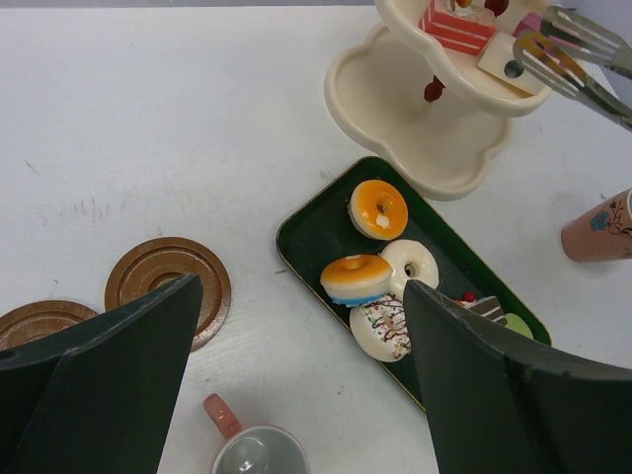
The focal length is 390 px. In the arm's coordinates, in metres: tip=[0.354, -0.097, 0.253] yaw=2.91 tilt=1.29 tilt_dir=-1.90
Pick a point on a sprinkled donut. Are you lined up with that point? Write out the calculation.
Sprinkled donut: at (378, 323)
Going straight down, the gripper lands at: (234, 351)
Error right in the picture ~ 0.124 m
Error up in the picture ~ 0.025 m
Picture right, in the arm's axes = (cos(yaw), sin(yaw)) = (cos(2.91), sin(2.91)) = (-0.973, 0.230)
Picture up, in the arm's axes = (-sin(yaw), cos(yaw)) = (-0.230, -0.973)
Move = error right * picture right + error up * picture up = 0.124 * (-0.973, 0.230) + 0.025 * (-0.230, -0.973) = (-0.126, 0.004) m
Goal = tip + move = (0.354, -0.097) + (-0.126, 0.004) = (0.228, -0.093) m
Distance to move = sqrt((-0.126)**2 + 0.004**2) = 0.126 m
Lined up (within 0.02 m)? 0.126 >= 0.02, so no
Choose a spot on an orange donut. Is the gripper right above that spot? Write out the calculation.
Orange donut: at (378, 209)
Going straight down, the gripper lands at: (234, 351)
Error right in the picture ~ 0.139 m
Error up in the picture ~ 0.153 m
Picture right, in the arm's axes = (cos(yaw), sin(yaw)) = (cos(2.91), sin(2.91)) = (-0.973, 0.230)
Picture up, in the arm's axes = (-sin(yaw), cos(yaw)) = (-0.230, -0.973)
Move = error right * picture right + error up * picture up = 0.139 * (-0.973, 0.230) + 0.153 * (-0.230, -0.973) = (-0.170, -0.117) m
Goal = tip + move = (0.354, -0.097) + (-0.170, -0.117) = (0.184, -0.214) m
Distance to move = sqrt((-0.170)**2 + (-0.117)**2) = 0.206 m
Lined up (within 0.02 m)? 0.206 >= 0.02, so no
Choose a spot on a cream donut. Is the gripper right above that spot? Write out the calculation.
Cream donut: at (354, 280)
Going straight down, the gripper lands at: (234, 351)
Error right in the picture ~ 0.097 m
Error up in the picture ~ 0.061 m
Picture right, in the arm's axes = (cos(yaw), sin(yaw)) = (cos(2.91), sin(2.91)) = (-0.973, 0.230)
Picture up, in the arm's axes = (-sin(yaw), cos(yaw)) = (-0.230, -0.973)
Move = error right * picture right + error up * picture up = 0.097 * (-0.973, 0.230) + 0.061 * (-0.230, -0.973) = (-0.108, -0.037) m
Goal = tip + move = (0.354, -0.097) + (-0.108, -0.037) = (0.246, -0.134) m
Distance to move = sqrt((-0.108)**2 + (-0.037)**2) = 0.114 m
Lined up (within 0.02 m)? 0.114 >= 0.02, so no
